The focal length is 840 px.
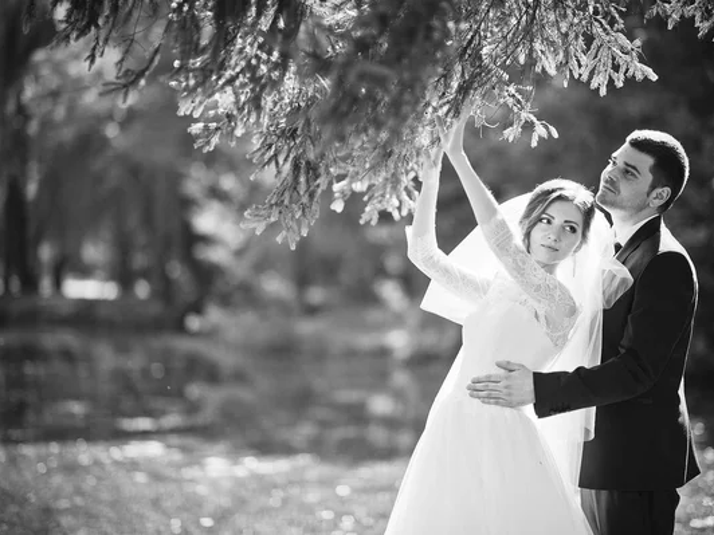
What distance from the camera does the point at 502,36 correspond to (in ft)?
14.1

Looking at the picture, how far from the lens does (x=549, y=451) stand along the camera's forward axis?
13.0 ft

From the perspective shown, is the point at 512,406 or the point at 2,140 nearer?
the point at 512,406

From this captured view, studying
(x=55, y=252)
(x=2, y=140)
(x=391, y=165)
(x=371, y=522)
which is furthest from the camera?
(x=55, y=252)

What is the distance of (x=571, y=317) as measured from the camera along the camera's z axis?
3.88 metres

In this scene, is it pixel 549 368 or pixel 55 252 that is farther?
pixel 55 252

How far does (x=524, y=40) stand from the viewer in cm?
428

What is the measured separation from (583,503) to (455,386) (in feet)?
2.74

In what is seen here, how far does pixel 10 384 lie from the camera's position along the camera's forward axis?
16805 mm

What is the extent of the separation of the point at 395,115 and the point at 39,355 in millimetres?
19746

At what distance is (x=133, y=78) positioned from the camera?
355cm

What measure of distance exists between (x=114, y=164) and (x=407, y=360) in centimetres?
1281

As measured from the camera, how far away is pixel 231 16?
11.3 feet

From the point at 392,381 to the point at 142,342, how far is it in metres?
9.25

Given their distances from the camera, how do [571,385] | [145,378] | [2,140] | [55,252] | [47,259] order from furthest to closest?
[47,259] > [55,252] > [2,140] > [145,378] > [571,385]

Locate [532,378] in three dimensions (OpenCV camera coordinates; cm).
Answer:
(78, 49, 370)

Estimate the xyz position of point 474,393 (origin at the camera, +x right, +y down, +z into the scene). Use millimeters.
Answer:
(539, 579, 3838)

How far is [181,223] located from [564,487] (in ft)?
90.7

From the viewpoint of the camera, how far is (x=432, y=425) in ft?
13.2

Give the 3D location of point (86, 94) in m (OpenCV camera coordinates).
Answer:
(-9.28, -5.94, 28.92)

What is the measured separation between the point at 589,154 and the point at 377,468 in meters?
7.88

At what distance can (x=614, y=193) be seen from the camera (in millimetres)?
3847

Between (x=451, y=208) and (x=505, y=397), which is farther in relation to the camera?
(x=451, y=208)
